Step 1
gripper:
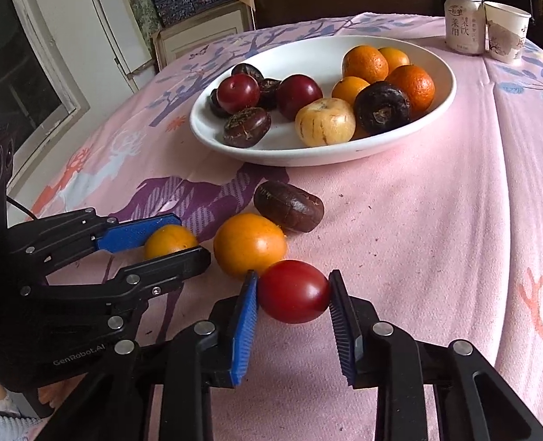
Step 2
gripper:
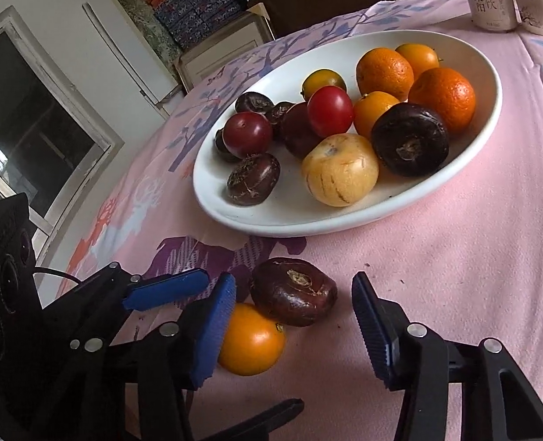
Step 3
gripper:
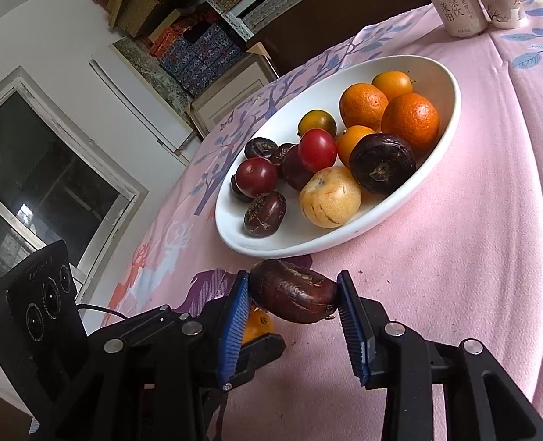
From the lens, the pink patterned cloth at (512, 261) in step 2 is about 8.5 cm away.
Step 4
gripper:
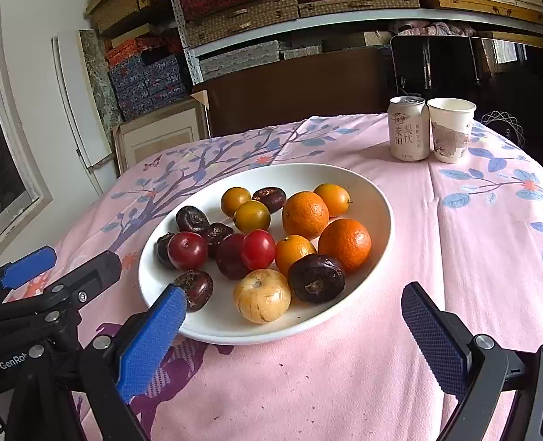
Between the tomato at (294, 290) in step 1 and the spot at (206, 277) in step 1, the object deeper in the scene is the spot at (206, 277) in step 1.
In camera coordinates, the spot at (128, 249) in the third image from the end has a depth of 29.9 cm.
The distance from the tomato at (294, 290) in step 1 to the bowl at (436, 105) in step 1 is 16.6 cm.
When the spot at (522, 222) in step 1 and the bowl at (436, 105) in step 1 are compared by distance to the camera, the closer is the spot at (522, 222) in step 1.
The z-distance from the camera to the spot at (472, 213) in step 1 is 12.9 cm.
